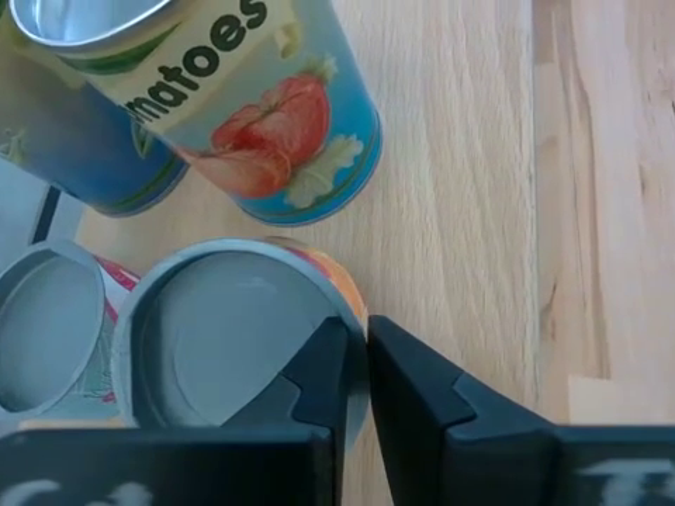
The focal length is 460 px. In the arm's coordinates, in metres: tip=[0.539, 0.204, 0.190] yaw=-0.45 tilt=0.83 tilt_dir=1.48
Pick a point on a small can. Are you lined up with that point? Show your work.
Small can: pixel (48, 311)
Going straight down, the gripper lands at: (444, 408)
Offset right in the image ≈ -0.116 m
Offset up in the image ≈ 0.021 m
Image right, in the arm's axes = (cos(yaw), sin(yaw)) = (cos(-0.45), sin(-0.45)) = (0.900, -0.435)
Image up, in the arm's axes = (-sin(yaw), cos(yaw)) = (0.435, 0.900)
Move = offset right * image right + offset up * image up = -0.116 * (0.900, -0.435) + 0.021 * (0.435, 0.900) = (-0.095, 0.069) m
Goal = tip + move = (0.539, 0.204) + (-0.095, 0.069) = (0.444, 0.273) m
Distance to move = sqrt((-0.095)^2 + 0.069^2) = 0.117 m
Lined up (within 0.02 m)? 0.117 >= 0.02, so no
